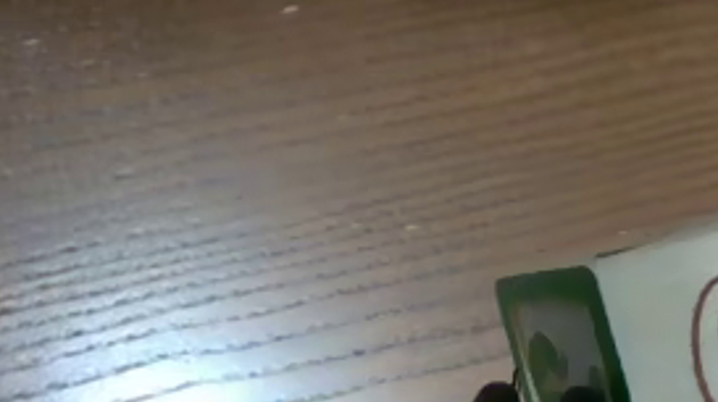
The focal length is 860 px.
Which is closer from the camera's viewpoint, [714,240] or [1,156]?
[714,240]

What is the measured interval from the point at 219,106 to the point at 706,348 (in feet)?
0.428

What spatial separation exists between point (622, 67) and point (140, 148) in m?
0.117

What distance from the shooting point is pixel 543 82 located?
21.0 cm

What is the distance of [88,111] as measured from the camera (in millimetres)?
189

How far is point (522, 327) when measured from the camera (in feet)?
0.357

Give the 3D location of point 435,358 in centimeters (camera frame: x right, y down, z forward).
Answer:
(2.0, 3.9, 21.9)

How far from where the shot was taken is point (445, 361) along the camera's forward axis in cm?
22.1

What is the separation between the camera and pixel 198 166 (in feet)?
0.644

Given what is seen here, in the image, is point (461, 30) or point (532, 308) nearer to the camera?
point (532, 308)

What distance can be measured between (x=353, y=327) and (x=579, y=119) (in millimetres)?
76

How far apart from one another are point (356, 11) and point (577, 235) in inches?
3.23

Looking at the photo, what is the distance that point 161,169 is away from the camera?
7.67 inches

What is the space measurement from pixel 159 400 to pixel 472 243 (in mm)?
79

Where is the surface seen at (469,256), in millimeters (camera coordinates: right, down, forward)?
(28, 14, 216)

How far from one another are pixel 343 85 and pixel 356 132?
0.011 m

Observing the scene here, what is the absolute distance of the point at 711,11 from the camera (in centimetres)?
21.6

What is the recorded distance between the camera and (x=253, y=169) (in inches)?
7.84

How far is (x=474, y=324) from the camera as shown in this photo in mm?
220

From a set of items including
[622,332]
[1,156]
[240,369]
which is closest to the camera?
[622,332]

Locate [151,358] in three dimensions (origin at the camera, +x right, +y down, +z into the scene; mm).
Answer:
(-44, 34, 204)

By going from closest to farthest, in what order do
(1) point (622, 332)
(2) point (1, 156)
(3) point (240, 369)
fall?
(1) point (622, 332)
(2) point (1, 156)
(3) point (240, 369)

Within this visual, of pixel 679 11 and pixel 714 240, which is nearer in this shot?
pixel 714 240
